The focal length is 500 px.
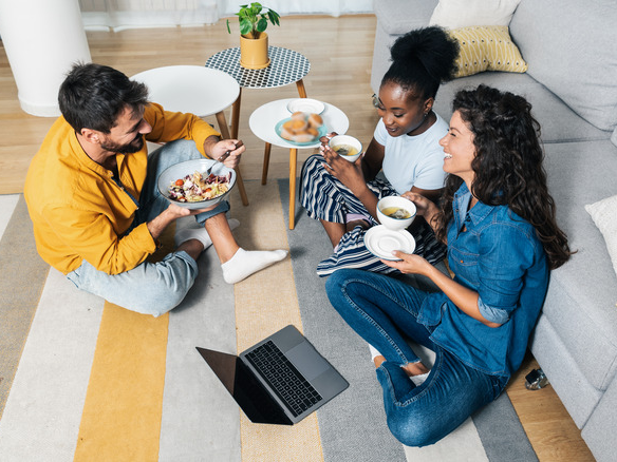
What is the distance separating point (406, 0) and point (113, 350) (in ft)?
7.85

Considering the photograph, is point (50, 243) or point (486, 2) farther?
point (486, 2)

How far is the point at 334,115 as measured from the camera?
6.85 ft

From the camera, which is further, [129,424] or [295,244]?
[295,244]

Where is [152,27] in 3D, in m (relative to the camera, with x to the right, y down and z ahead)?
(-1.31, -1.71, 4.18)

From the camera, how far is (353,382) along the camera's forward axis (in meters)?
1.66

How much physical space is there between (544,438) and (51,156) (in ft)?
5.73

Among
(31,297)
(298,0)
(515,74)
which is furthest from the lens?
(298,0)

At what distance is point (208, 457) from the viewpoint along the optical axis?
1469mm

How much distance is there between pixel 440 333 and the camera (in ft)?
4.94

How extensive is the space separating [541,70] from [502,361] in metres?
1.56

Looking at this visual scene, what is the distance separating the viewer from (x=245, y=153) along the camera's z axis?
2747 mm

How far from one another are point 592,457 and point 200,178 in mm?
1539

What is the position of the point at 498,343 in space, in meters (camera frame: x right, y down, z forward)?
(0.55, 0.32, 1.43)

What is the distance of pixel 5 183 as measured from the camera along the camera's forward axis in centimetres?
246

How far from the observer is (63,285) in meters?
1.97

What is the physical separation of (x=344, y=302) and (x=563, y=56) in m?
1.56

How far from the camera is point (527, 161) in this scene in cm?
125

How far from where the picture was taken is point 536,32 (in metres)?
2.38

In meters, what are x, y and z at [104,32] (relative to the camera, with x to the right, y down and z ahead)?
(-1.67, -1.62, 4.07)

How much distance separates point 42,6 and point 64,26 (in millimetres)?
153

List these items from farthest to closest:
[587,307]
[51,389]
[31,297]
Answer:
[31,297]
[51,389]
[587,307]

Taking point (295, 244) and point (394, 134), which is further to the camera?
point (295, 244)
